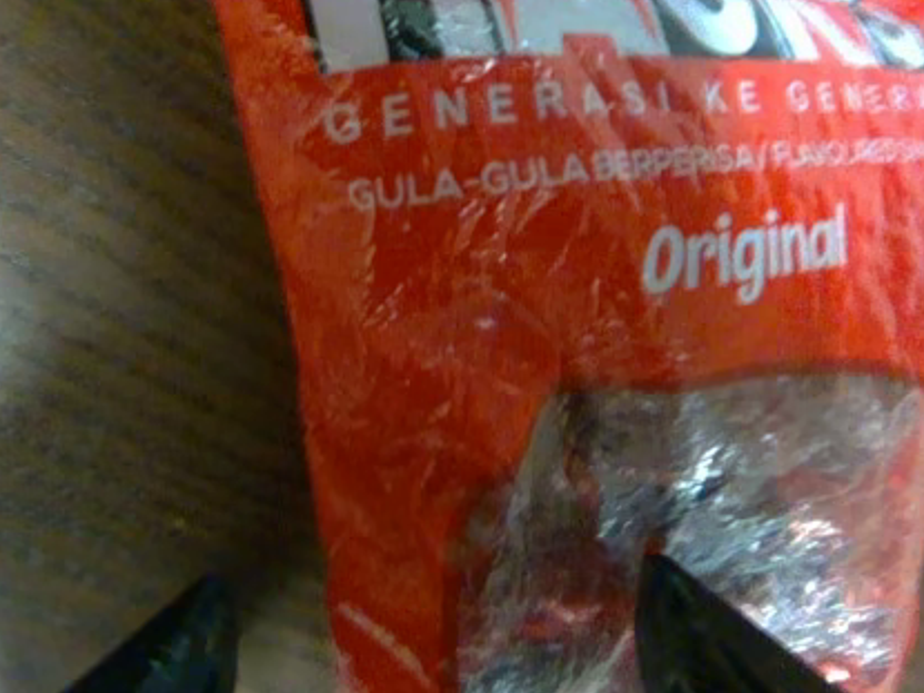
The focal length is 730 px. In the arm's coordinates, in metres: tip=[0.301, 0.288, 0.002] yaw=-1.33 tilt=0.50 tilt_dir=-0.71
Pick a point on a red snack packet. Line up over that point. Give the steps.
Red snack packet: pixel (615, 168)
Where the gripper would land: (412, 630)
Error right in the picture ≈ 0.009 m
Error up in the picture ≈ 0.057 m
Picture right, in the arm's axes = (cos(yaw), sin(yaw)) = (cos(-1.33), sin(-1.33)) = (0.238, -0.971)
Picture up, in the arm's axes = (-sin(yaw), cos(yaw)) = (0.971, 0.238)
Move = error right × picture right + error up × picture up = 0.009 × (0.238, -0.971) + 0.057 × (0.971, 0.238) = (0.057, 0.005) m
Goal = tip + move = (0.301, 0.288) + (0.057, 0.005) = (0.358, 0.293) m
Length of the move = √(0.057² + 0.005²) = 0.057 m
Lined up before the move (within 0.02 m)? 0.057 ≥ 0.02, so no
